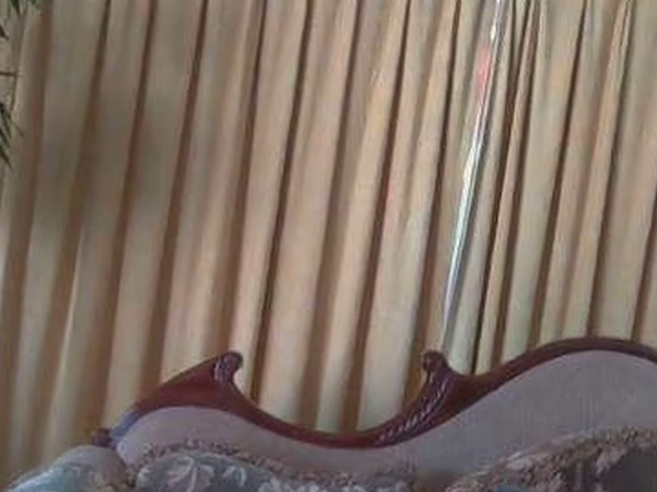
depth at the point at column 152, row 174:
2.5 meters.
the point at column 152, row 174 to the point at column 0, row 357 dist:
0.8 meters.
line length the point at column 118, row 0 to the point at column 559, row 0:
1.5 meters.
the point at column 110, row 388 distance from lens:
2.5 meters.
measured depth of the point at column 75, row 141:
2.5 meters.
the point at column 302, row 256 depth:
2.5 meters.
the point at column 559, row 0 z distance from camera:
2.7 meters.
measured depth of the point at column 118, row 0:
2.5 meters.
